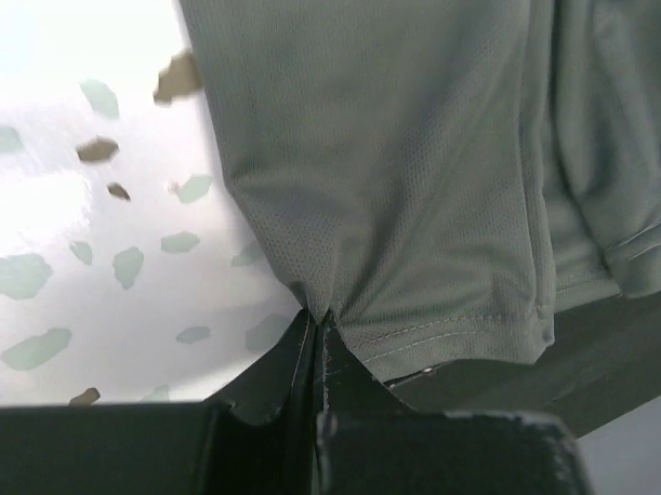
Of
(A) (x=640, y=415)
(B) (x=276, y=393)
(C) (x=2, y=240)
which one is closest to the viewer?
(B) (x=276, y=393)

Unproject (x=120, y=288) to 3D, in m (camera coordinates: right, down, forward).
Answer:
(-0.067, 0.013, 0.135)

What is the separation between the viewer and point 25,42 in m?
0.103

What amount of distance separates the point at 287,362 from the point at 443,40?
0.363 feet

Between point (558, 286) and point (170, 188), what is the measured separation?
0.174 m

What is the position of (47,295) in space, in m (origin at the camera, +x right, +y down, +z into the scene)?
(-0.086, 0.015, 0.129)

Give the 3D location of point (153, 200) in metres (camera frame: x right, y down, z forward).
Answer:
(-0.053, -0.014, 0.127)

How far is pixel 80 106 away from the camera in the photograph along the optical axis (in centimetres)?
11.2

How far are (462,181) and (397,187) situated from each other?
0.026 m

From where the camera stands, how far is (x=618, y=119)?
6.39 inches

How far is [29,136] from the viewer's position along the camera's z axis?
0.364 feet

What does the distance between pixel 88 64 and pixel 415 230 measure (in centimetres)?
11.0

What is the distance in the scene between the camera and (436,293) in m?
0.161

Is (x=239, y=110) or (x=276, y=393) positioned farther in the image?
(x=239, y=110)

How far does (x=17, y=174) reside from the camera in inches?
4.47

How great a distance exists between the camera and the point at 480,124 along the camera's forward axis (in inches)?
5.79

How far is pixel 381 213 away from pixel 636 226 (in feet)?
0.389

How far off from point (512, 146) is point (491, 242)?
37 mm

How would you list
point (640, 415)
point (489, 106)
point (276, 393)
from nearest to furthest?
point (276, 393) → point (489, 106) → point (640, 415)

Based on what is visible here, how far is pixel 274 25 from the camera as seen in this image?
0.385 feet

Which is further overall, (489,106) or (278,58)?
(489,106)

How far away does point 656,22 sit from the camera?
15.4cm
